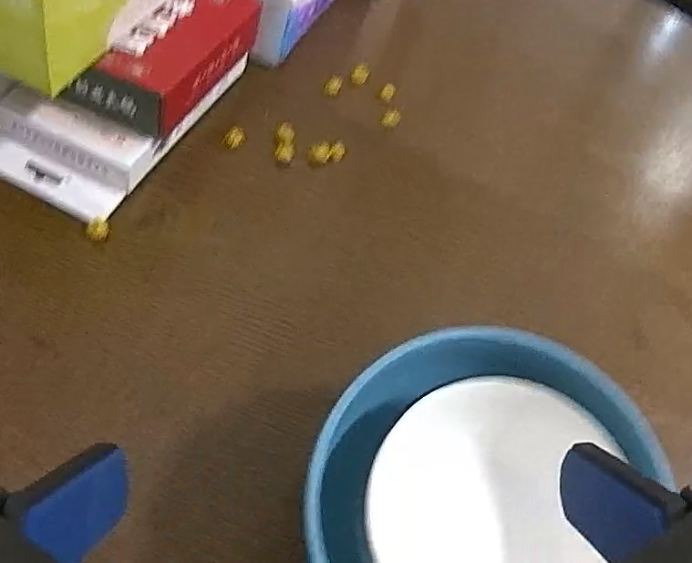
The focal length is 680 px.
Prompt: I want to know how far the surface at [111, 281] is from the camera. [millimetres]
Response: Approximately 322 millimetres

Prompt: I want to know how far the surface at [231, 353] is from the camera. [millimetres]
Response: Approximately 316 millimetres

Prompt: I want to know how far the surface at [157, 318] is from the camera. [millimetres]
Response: Approximately 316 millimetres

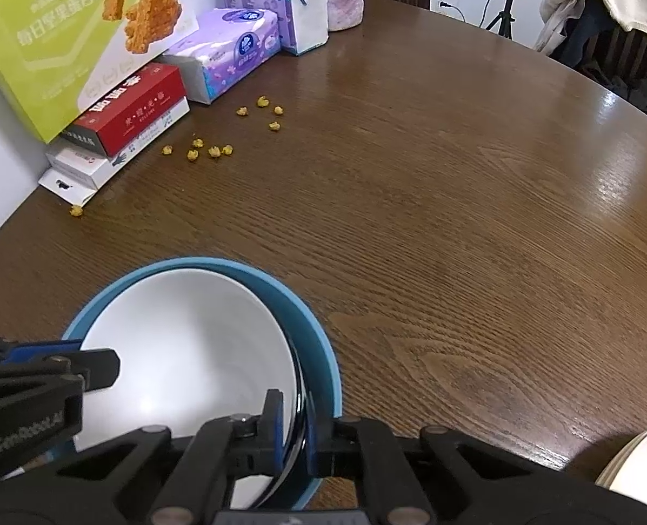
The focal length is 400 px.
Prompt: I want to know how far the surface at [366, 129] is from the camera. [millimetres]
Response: Approximately 371 millimetres

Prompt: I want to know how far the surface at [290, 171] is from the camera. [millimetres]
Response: Approximately 338 millimetres

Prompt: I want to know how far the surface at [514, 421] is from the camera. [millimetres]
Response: Approximately 225 millimetres

